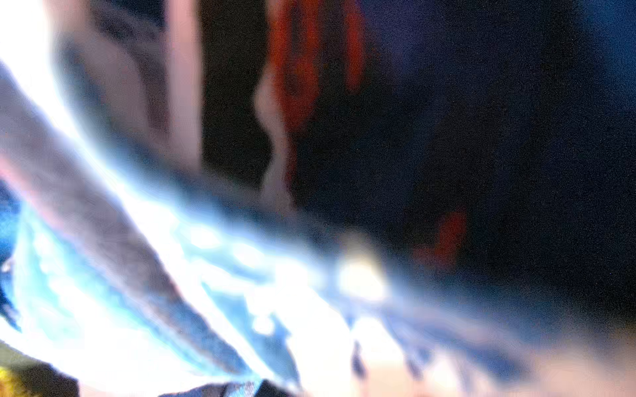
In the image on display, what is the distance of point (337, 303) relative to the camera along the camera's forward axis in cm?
11.1

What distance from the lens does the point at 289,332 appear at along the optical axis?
11.2cm

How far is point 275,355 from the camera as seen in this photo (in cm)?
6.9

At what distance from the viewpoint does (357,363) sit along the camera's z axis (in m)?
0.066
